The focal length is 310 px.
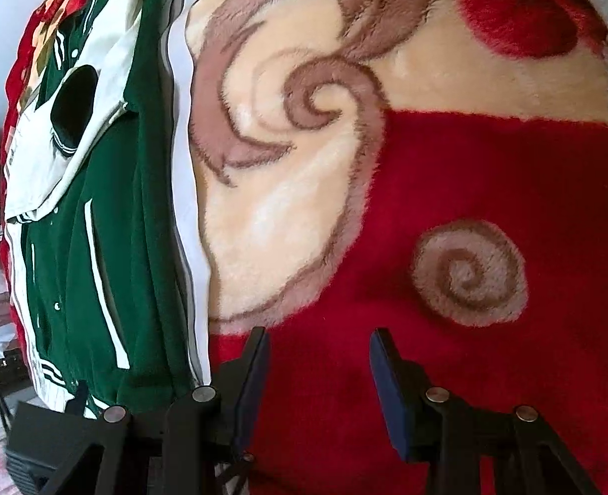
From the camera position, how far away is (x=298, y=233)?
0.149 metres

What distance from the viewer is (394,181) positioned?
0.438 feet

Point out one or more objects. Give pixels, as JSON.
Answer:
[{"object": "jacket", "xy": [87, 228]}, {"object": "blanket", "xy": [471, 168]}]

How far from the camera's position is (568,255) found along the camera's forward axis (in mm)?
100

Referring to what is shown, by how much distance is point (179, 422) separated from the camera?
0.210 ft

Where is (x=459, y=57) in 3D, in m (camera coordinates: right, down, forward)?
(0.074, -0.094, 0.116)

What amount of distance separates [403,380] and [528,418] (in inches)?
1.59

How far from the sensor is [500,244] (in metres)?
0.113

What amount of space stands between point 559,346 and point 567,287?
1.06 inches

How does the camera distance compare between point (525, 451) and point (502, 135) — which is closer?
point (525, 451)

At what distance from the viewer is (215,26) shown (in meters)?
0.186

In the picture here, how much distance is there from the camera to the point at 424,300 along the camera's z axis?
12.7cm

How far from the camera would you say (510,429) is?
57mm

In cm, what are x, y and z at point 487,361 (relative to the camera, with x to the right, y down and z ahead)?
(8.0, 5.0, 11.1)

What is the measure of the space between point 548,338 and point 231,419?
132 mm

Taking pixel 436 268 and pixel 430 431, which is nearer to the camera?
pixel 430 431

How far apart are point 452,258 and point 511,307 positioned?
1.41 inches

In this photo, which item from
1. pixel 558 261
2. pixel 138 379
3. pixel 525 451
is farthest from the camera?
pixel 138 379
